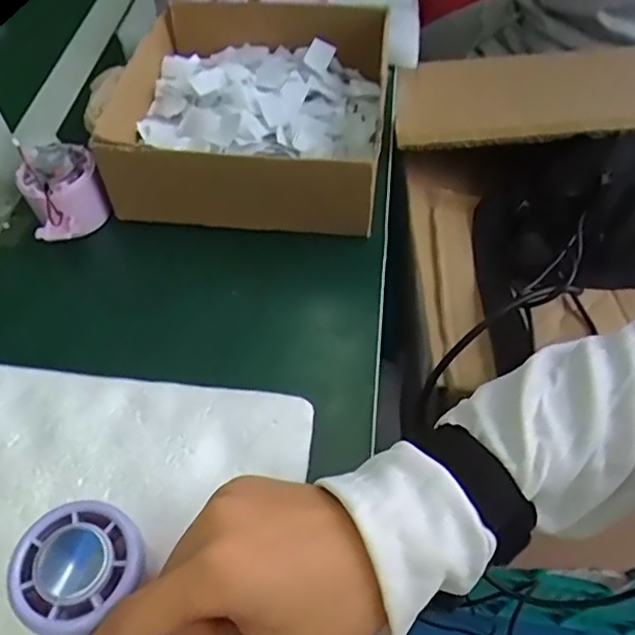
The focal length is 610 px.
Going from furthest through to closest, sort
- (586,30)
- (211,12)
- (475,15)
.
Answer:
(475,15)
(586,30)
(211,12)

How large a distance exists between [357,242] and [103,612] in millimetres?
283

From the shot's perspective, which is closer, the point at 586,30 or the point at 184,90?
the point at 184,90

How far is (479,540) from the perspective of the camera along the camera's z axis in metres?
0.262

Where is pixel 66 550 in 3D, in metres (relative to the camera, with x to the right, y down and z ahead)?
(-0.109, 0.101, 0.263)

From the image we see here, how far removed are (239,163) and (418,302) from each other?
0.156m

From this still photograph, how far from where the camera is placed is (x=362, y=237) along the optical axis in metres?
0.439

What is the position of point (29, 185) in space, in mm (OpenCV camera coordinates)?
(-202, -93, 423)

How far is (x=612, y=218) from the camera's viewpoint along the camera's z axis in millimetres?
418

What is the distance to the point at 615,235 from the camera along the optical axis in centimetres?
42.6

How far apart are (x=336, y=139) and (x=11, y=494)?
1.061ft

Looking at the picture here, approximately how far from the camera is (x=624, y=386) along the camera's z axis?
0.294 metres

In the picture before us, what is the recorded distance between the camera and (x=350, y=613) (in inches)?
9.66

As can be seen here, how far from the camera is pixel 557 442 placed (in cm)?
28.5

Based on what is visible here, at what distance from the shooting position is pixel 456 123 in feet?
1.840

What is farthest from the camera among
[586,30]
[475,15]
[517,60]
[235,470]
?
[475,15]

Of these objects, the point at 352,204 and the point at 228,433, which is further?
the point at 352,204

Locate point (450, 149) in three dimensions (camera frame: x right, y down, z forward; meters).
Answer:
(0.105, -0.133, 0.485)

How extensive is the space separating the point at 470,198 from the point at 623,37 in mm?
331

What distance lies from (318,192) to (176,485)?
207 millimetres

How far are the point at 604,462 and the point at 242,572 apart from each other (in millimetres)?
176

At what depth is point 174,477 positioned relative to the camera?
335 mm

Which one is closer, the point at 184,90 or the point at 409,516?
the point at 409,516
